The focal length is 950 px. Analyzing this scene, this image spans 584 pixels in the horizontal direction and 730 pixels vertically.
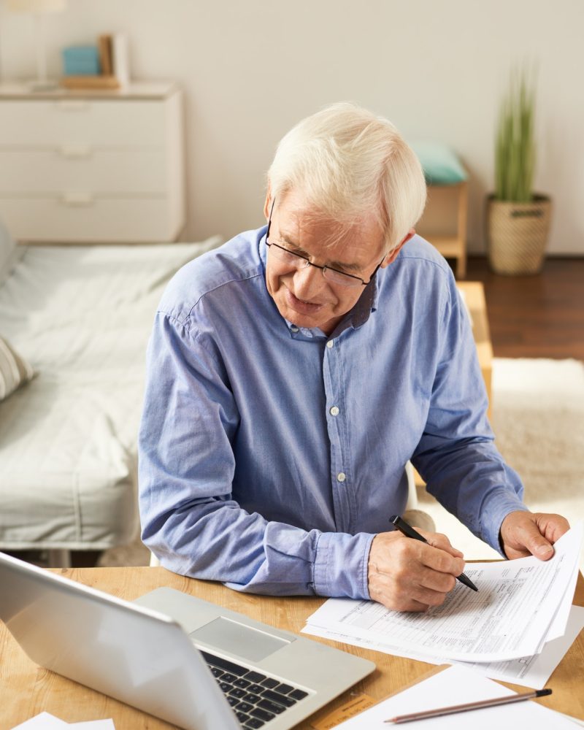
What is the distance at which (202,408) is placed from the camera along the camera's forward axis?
1.16 m

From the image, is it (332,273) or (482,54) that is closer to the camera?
(332,273)

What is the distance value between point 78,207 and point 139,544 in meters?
2.61

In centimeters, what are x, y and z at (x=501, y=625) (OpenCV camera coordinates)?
(22, 27, 98)

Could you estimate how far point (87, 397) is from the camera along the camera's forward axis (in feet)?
7.75

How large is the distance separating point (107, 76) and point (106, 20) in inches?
14.6

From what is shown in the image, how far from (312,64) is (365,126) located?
402cm

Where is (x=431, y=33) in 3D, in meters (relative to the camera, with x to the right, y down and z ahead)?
(0.70, -1.68, 4.82)

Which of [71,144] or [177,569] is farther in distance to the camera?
[71,144]

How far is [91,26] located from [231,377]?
4215mm

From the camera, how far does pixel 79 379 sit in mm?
2490

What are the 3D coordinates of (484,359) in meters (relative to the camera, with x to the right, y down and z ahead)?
(0.54, -0.02, 2.67)

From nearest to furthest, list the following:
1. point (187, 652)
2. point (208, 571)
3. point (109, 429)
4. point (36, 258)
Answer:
point (187, 652)
point (208, 571)
point (109, 429)
point (36, 258)

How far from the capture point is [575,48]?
4.82 metres

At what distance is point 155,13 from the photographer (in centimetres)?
487

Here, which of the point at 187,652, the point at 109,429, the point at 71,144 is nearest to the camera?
the point at 187,652

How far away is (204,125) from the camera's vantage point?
5023 mm

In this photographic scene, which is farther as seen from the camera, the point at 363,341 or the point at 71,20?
the point at 71,20

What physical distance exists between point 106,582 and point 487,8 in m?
4.39

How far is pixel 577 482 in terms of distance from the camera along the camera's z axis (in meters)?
2.72

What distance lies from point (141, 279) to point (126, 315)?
28 cm

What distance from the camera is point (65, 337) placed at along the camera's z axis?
2783mm

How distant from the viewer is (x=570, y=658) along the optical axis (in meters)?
0.94
